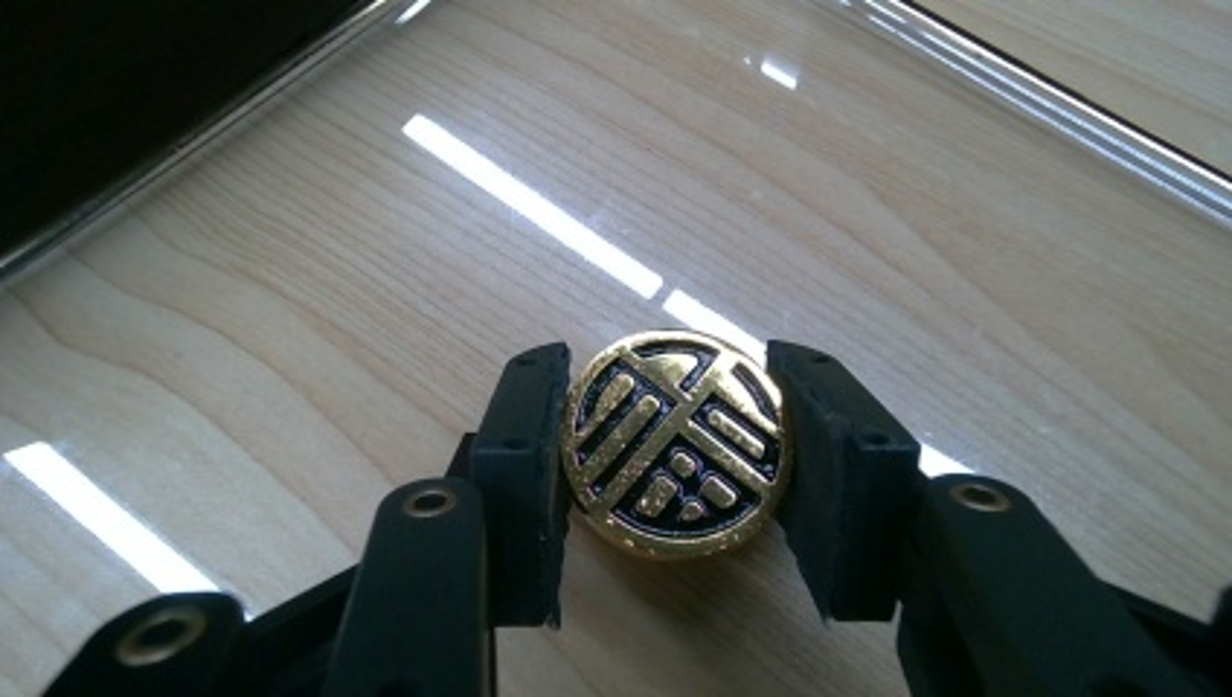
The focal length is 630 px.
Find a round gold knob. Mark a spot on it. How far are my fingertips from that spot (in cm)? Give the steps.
Where the fingertips would meet: at (664, 385), depth ≈ 11.2 cm
Round gold knob: at (672, 442), depth ≈ 8.8 cm
Forward = object depth - fingertip depth = 8.8 - 11.2 = -2.4 cm
Right of the fingertips ≈ -0.1 cm
Down from the fingertips ≈ 0.7 cm
Straight-line distance = √(forward² + right² + down²) = √((-2.4)² + (-0.1)² + 0.7²) = 2.5 cm
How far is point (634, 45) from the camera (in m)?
0.157
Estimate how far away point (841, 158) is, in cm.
14.3
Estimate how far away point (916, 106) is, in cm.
14.9
